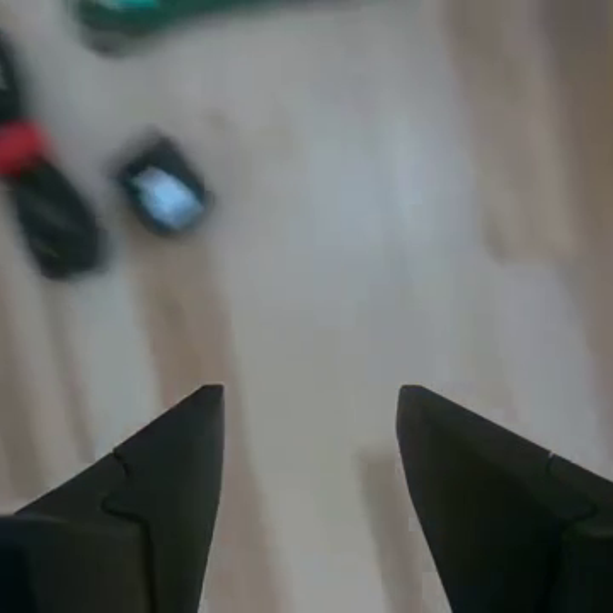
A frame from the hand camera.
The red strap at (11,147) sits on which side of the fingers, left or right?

Left.

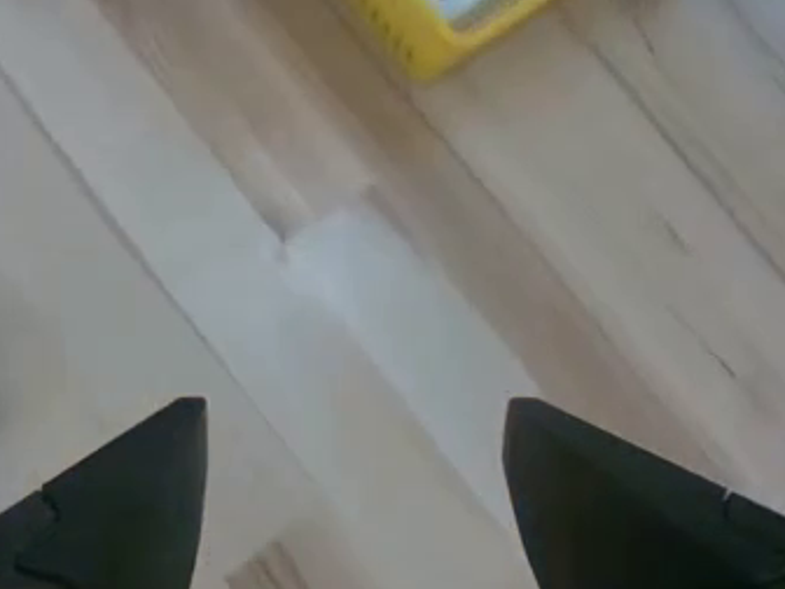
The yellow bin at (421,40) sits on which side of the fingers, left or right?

Right.

